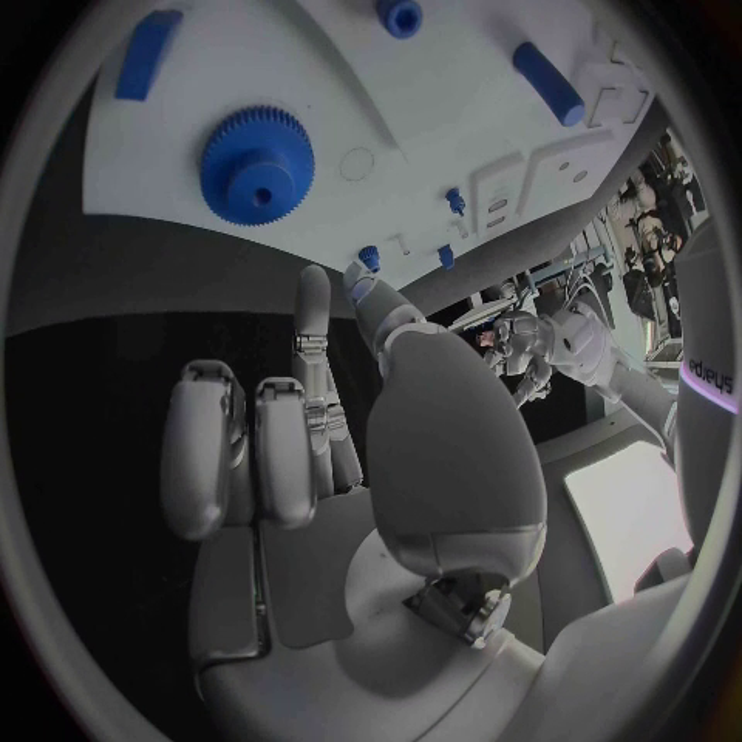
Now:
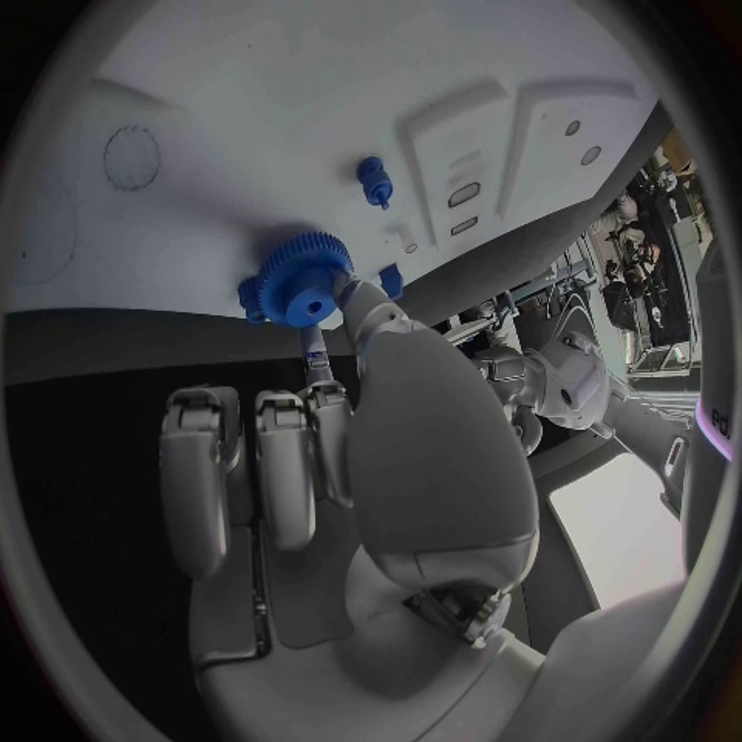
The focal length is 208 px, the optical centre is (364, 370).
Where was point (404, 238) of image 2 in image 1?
[460, 229]
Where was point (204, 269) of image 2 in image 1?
[350, 235]
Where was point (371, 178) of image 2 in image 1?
[455, 200]
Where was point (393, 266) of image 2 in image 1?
[447, 246]
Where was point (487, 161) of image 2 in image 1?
[512, 189]
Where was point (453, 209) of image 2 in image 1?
[491, 213]
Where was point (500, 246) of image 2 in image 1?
[519, 233]
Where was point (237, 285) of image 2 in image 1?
[360, 249]
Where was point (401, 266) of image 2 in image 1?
[452, 246]
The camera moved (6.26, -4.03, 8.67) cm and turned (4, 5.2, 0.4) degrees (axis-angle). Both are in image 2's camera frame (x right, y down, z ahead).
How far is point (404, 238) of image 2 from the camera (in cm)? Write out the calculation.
Match in image 1: (460, 229)
Lens distortion: too large to triangulate
Estimated depth ≈ 13.5 cm
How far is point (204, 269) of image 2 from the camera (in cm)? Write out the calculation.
Match in image 1: (350, 235)
Lens distortion: too large to triangulate
Estimated depth ≈ 9.4 cm
